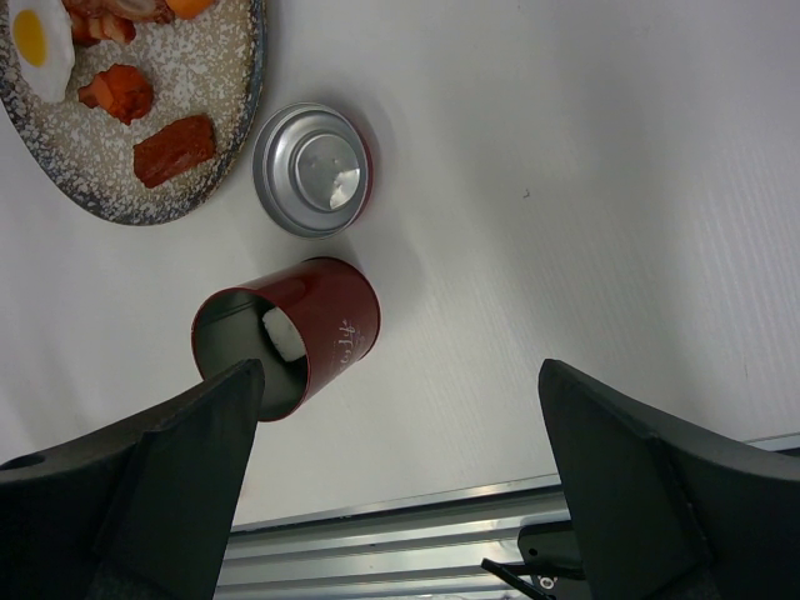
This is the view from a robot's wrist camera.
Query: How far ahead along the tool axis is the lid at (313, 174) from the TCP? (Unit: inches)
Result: 8.5
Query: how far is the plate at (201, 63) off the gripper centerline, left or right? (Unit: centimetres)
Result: left: 14.4
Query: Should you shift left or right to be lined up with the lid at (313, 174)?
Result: left
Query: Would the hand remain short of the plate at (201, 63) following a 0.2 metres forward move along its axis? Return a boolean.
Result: true
